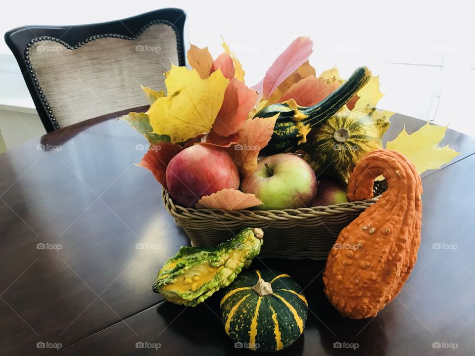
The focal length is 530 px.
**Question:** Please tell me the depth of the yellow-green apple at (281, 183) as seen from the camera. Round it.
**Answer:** The depth is 55cm.

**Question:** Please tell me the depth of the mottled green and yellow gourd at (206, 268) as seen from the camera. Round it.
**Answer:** The depth is 52cm.

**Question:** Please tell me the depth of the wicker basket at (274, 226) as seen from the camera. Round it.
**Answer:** The depth is 55cm.

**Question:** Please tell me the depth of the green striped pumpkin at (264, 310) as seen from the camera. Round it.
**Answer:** The depth is 49cm.

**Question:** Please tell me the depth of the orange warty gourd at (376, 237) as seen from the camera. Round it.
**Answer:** The depth is 50cm.

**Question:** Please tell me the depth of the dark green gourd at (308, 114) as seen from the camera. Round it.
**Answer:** The depth is 59cm.

